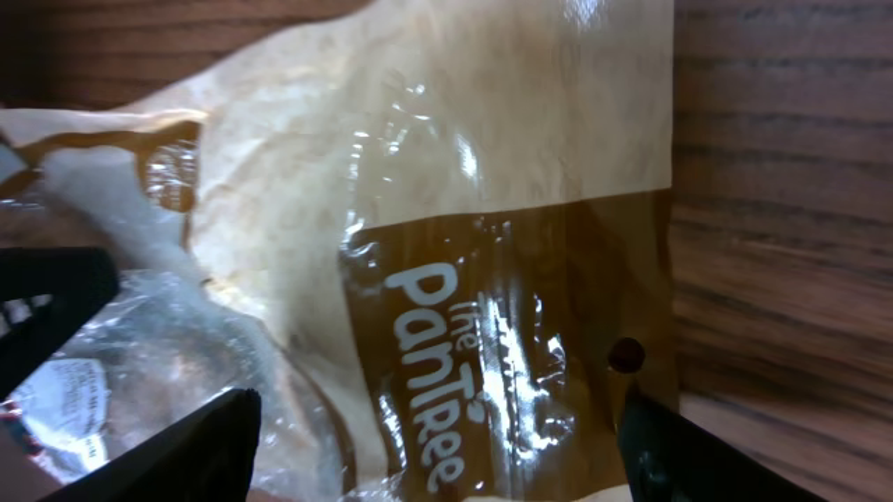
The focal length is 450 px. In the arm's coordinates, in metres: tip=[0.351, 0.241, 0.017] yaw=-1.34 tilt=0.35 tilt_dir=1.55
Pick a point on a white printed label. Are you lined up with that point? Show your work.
White printed label: at (60, 398)
Going straight down, the gripper lands at: (462, 375)
Gap right in the image ≈ -0.132 m
Gap up in the image ≈ -0.031 m
Image right, in the arm's axes = (cos(yaw), sin(yaw)) = (cos(-1.34), sin(-1.34)) = (0.229, -0.973)
Image up, in the arm's axes = (-sin(yaw), cos(yaw)) = (0.973, 0.229)
Move = gap right × image right + gap up × image up = -0.132 × (0.229, -0.973) + (-0.031) × (0.973, 0.229) = (-0.060, 0.121) m
Target = tip + move = (0.351, 0.241) + (-0.060, 0.121) = (0.291, 0.362) m
Length of the move = √((-0.060)² + 0.121²) = 0.135 m
Lined up (within 0.02 m)? 0.135 ≥ 0.02, so no
